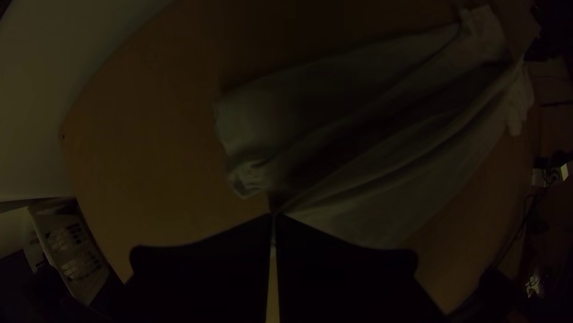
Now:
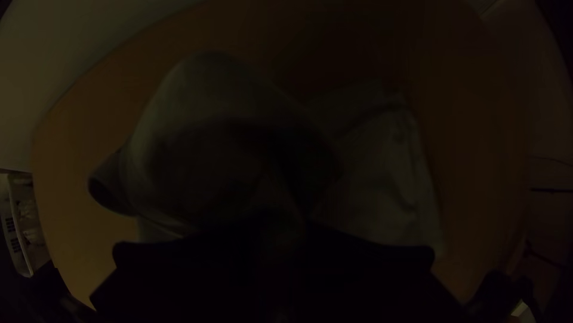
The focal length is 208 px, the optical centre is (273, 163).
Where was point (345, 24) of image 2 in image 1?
out of view
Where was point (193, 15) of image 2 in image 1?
out of view
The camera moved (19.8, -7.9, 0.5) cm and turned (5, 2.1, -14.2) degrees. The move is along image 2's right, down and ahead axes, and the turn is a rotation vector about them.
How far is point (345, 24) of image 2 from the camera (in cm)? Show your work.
In image 1: out of view, so can't triangulate
Depth ~ 21.8 cm
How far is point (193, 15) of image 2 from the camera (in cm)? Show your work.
In image 1: out of view, so can't triangulate
Depth ~ 22.4 cm
